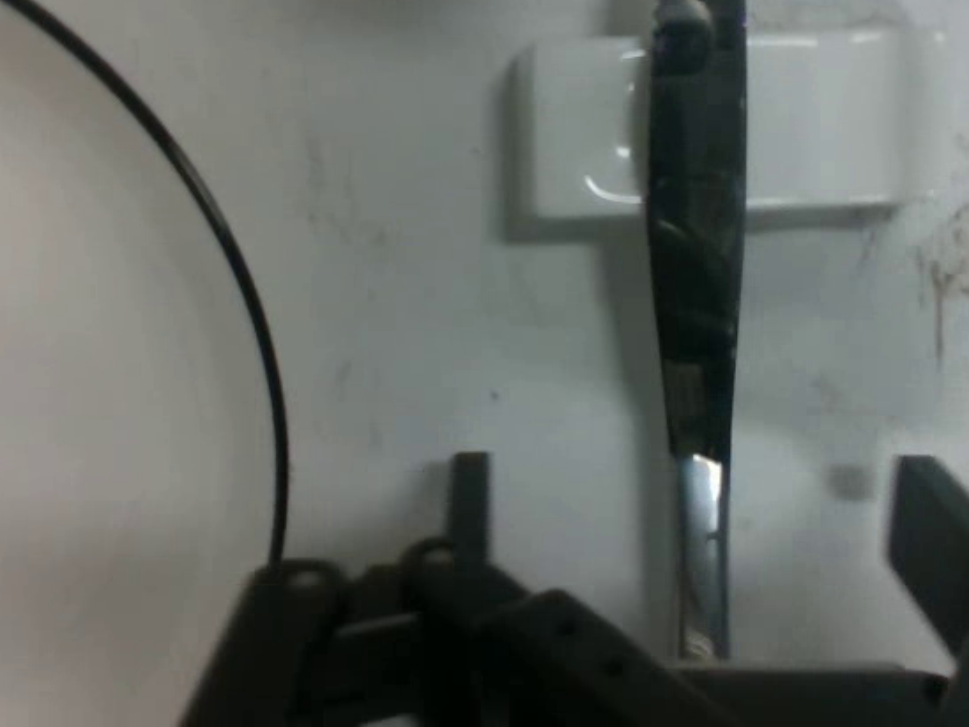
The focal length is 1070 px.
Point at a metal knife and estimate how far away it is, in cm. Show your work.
Position in the image: (695, 147)
Opposite edges: (651, 267), (741, 269)
Size in the image = √((741 - 651)² + (269 - 267)²) = 90 px
Physical size ≈ 1.6 cm
Distance from the camera = focal length · physical size / size in the image = 1070 · 1.6 / 90 = 19.0 cm
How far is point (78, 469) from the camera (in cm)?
20.6
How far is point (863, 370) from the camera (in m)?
0.210
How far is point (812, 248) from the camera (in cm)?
20.6
